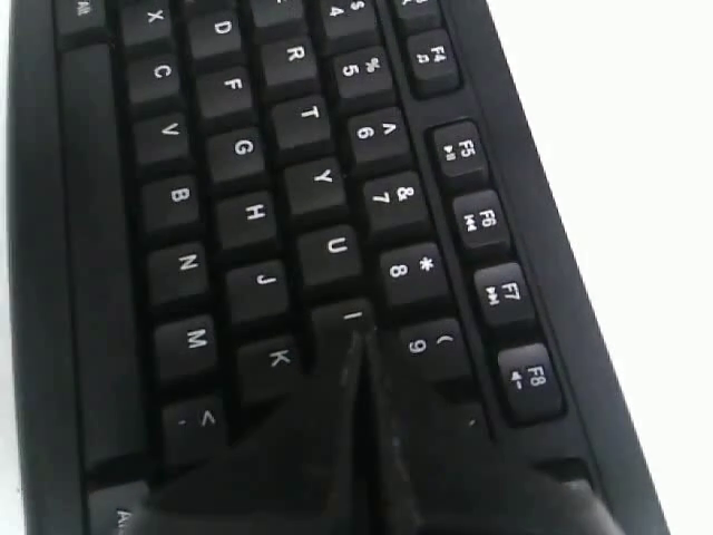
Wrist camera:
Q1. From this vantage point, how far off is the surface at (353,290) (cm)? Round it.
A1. 13cm

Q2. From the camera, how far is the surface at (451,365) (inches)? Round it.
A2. 5in

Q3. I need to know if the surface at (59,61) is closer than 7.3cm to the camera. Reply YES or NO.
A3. NO

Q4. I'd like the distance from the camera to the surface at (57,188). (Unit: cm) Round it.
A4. 15cm

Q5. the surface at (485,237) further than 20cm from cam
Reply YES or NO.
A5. NO

